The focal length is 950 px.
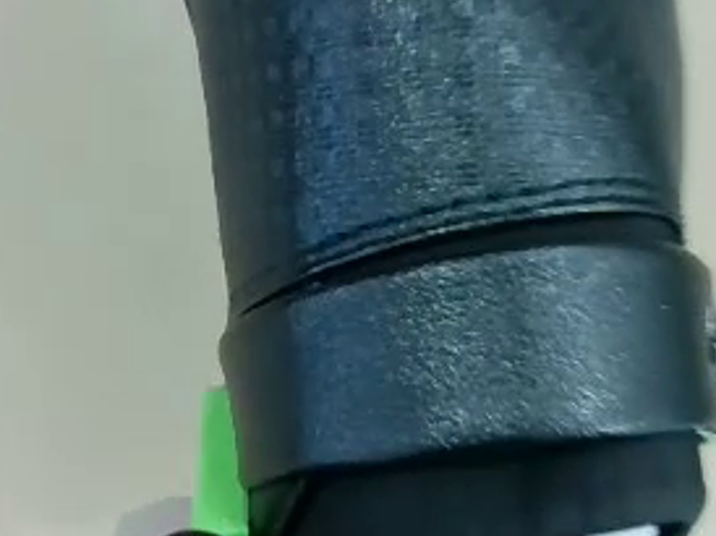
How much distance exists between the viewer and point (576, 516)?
0.311 ft

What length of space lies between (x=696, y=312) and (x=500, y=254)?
0.03 meters

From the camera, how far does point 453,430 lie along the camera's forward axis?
0.09 metres

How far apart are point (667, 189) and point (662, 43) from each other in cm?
1.9

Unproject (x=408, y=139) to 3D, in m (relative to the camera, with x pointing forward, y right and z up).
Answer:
(0.099, 0.005, 0.013)

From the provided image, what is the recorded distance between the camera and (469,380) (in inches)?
3.69

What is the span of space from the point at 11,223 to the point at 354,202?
19.9 cm

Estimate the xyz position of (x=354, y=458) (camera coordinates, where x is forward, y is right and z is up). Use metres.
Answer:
(0.096, 0.000, -0.020)

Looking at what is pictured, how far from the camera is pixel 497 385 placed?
0.305 feet

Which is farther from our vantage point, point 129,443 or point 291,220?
point 129,443

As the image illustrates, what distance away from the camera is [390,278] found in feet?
0.32

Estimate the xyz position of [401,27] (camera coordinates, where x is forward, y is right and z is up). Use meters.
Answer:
(0.100, 0.005, 0.026)

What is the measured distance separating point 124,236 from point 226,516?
17.0 cm

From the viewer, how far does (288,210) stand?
104 millimetres

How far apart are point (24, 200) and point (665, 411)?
0.22 meters

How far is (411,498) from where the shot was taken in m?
0.10

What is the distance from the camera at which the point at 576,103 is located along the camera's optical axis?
100 millimetres

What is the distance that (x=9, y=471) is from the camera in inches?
12.03

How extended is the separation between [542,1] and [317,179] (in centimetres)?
3.2
